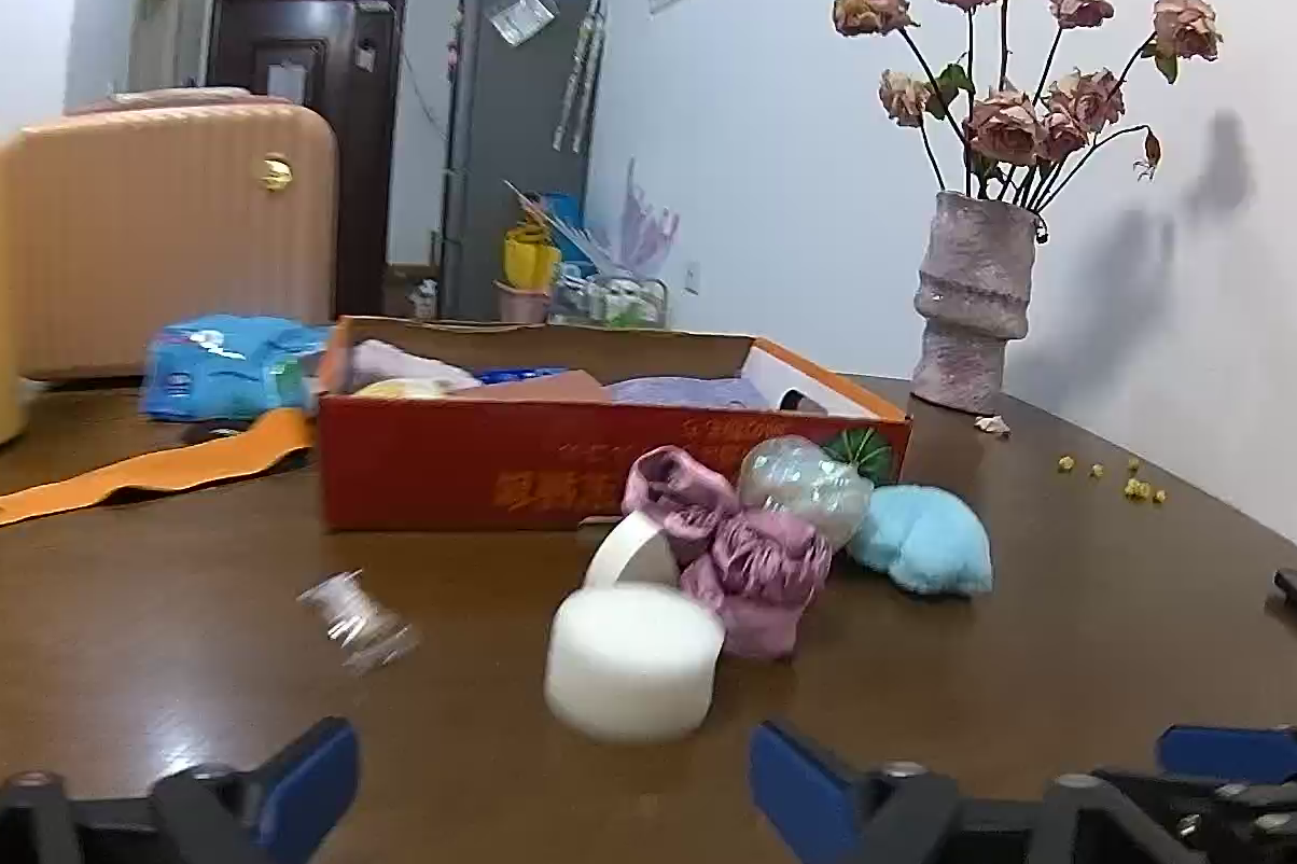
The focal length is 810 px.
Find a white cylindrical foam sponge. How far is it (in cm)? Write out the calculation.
Pixel: (633, 663)
Endpoints: (547, 653), (716, 674)
Apparent size = √((716 - 547)² + (674 - 653)²) = 170 px
Physical size ≈ 5.7 cm
Depth = focal length × physical size / apparent size = 810 × 5.7 / 170 = 27.2 cm
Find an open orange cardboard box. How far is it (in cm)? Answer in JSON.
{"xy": [454, 483], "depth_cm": 39.0}
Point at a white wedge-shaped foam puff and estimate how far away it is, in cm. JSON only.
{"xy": [628, 553], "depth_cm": 33.6}
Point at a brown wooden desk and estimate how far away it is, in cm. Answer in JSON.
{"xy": [23, 677], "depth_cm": 25.2}
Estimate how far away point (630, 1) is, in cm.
242.2
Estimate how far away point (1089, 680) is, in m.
0.315
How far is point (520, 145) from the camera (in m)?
2.928
